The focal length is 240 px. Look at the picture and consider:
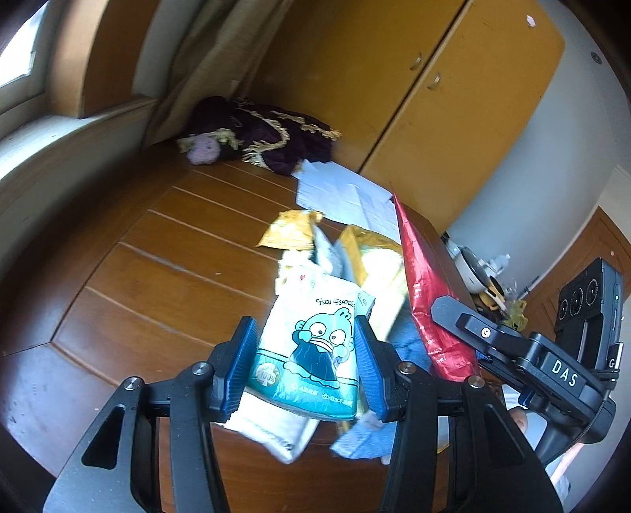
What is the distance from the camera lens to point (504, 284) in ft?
4.405

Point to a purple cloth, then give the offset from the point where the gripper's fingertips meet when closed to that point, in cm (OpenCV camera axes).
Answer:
[272, 134], offset (-6.0, -27.9, 30.0)

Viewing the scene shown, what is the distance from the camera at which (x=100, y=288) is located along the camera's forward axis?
0.511 ft

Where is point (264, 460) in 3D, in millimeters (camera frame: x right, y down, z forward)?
(-28, 146, 130)

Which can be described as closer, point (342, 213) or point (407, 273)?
point (407, 273)

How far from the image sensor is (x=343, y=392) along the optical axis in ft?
0.306

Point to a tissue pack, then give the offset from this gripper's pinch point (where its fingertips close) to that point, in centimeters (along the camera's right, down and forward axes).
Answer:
[311, 355], offset (0.4, 0.8, -2.9)

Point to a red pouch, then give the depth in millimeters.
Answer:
(426, 300), 131 millimeters

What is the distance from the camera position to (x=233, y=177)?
371mm

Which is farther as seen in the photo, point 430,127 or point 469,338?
point 430,127

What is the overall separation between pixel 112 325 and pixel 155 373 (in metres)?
0.053

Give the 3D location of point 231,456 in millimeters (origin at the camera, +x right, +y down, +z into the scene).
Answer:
(-50, 138, 123)

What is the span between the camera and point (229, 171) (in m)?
0.379

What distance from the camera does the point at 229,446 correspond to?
12.8 cm

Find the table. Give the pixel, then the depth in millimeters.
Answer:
[129,276], 180 millimeters

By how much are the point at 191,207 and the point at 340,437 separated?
0.295m

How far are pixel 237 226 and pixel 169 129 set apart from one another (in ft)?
0.802

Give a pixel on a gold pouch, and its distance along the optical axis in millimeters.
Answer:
[292,232], 272 millimeters

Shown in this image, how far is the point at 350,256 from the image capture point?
0.288 meters

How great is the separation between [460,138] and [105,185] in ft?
2.819

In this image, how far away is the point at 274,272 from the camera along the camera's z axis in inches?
10.57

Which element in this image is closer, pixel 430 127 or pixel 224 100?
pixel 224 100

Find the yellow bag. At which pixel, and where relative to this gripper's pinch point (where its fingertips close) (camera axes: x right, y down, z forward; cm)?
(374, 257), offset (7.5, -3.7, 11.6)
